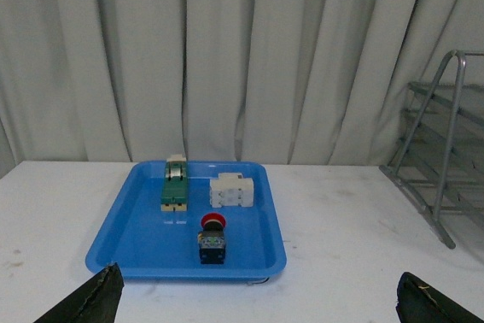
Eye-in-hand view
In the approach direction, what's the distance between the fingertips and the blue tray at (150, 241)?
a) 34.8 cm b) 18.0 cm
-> a
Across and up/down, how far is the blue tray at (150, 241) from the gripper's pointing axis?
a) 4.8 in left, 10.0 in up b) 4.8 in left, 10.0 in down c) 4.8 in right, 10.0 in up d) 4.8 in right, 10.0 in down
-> b
